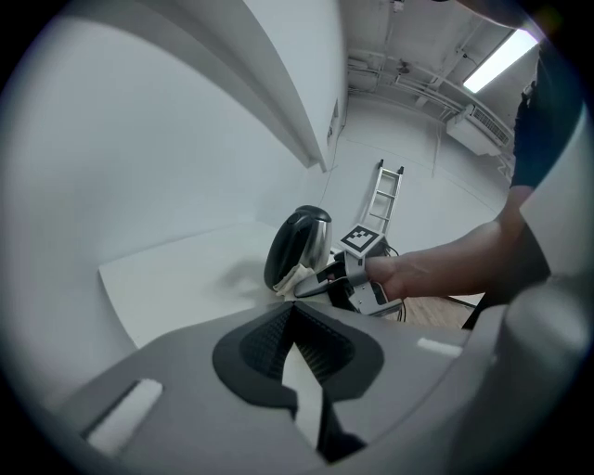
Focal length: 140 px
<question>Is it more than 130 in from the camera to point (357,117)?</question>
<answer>No</answer>
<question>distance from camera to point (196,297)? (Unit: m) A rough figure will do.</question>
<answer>0.24 m</answer>
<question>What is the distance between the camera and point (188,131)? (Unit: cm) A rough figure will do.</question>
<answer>30 cm</answer>
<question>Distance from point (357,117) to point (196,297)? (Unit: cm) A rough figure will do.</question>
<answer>289 cm</answer>
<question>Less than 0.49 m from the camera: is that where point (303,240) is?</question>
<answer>Yes</answer>
